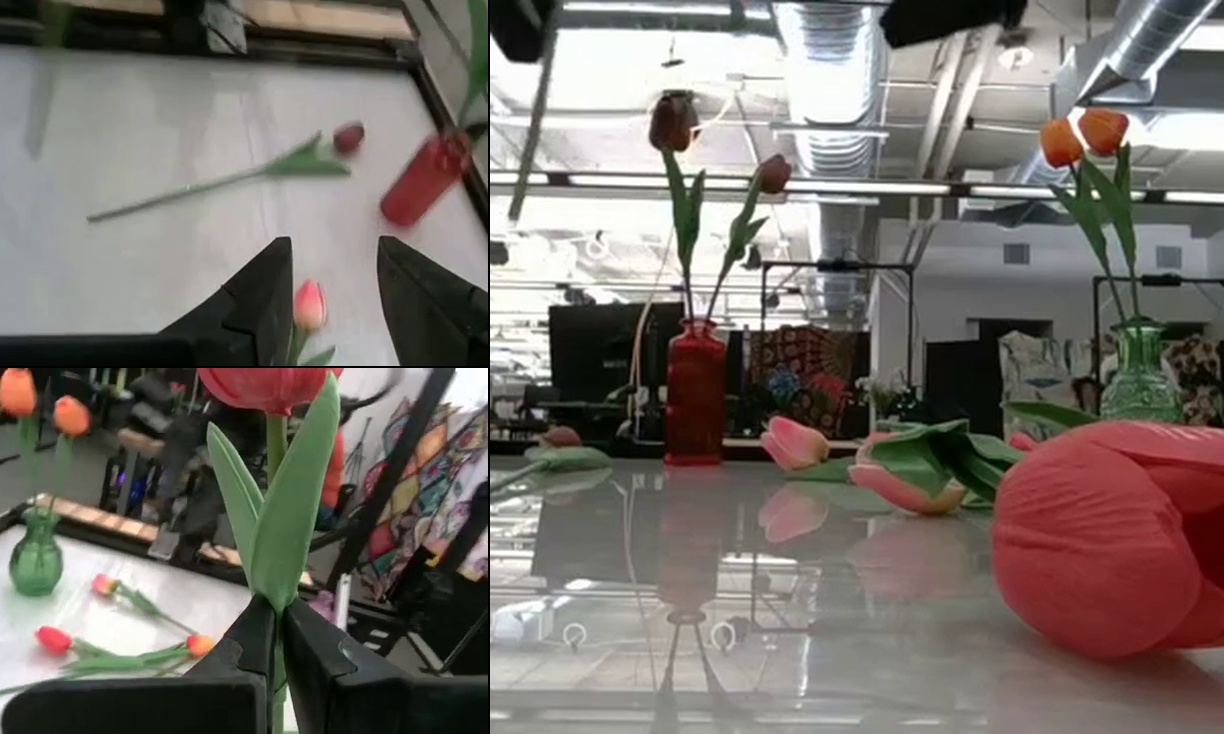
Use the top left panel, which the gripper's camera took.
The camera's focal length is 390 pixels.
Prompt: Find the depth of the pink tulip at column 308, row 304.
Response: 34.0 centimetres.

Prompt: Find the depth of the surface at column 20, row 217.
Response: 39.8 centimetres.

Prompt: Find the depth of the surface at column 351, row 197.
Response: 45.8 centimetres.

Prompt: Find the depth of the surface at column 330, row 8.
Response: 68.6 centimetres.

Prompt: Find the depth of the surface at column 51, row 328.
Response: 34.3 centimetres.

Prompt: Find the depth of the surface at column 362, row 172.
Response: 48.2 centimetres.

